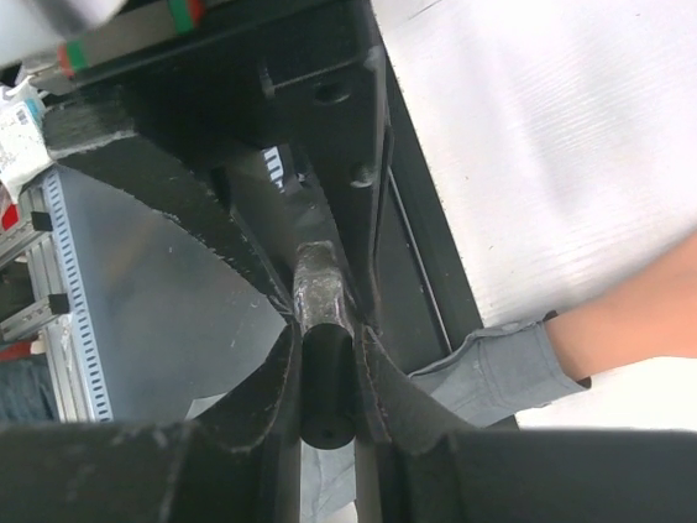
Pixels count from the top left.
Query: How far from the camera would you say the bottle at column 319, row 286 is (cm)? Just the number.
Result: 15.6
Query: Range to the surface at column 142, row 355 (cm)? Just the number.
Result: 58.7
Query: Work out how far the surface at column 341, row 411 is from the camera's viewpoint. In cm, please. Just the number.
Result: 12.0
Query: Work out how far the bottle at column 319, row 286 is from the surface at column 650, row 299. In cm, please. Just the number.
Result: 24.7
Query: Looking at this photo, what's the depth of the surface at column 650, row 299 (cm)? Just the number.
Result: 30.3
Query: Determine the additional camera distance of the surface at column 465, row 145 over the surface at column 680, row 438. In cm, please. Just the number.
Result: 36.7
Query: camera to the surface at column 281, row 369 distance pls
In cm, please. Just the number.
Result: 10.4
Query: Estimate the camera's range to the surface at column 50, row 187. In cm, please. Just the number.
Result: 68.3
